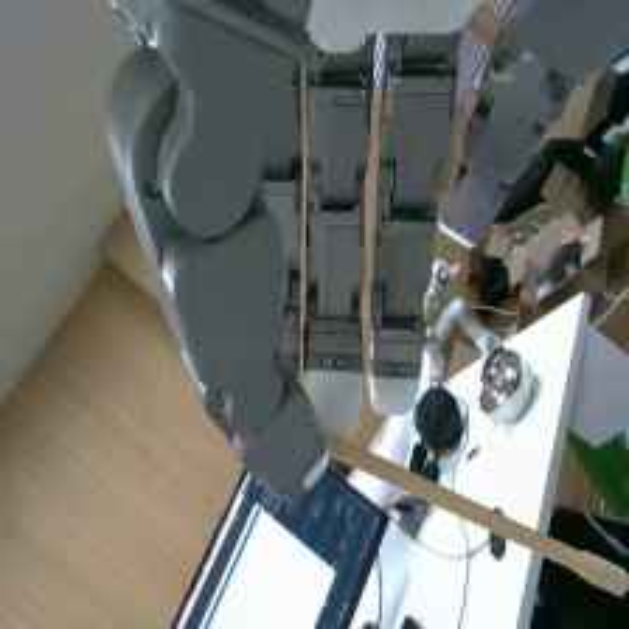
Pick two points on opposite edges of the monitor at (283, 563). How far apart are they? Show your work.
Actual size ≈ 32.2 cm
Edge pixels: (218, 533), (358, 598)
Size in pixels = √((358 − 218)² + (598 − 533)²) = 154 px
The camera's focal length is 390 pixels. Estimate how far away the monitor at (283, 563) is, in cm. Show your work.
Distance from the camera = focal length × actual size ÷ size in pixels = 390 × 32.2 ÷ 154 = 81.5 cm
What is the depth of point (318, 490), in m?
0.87
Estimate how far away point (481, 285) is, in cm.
291.2
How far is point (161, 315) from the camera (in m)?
2.63
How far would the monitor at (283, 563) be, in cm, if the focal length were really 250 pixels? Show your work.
Distance from the camera = focal length × actual size ÷ size in pixels = 250 × 32.2 ÷ 154 = 52.3 cm
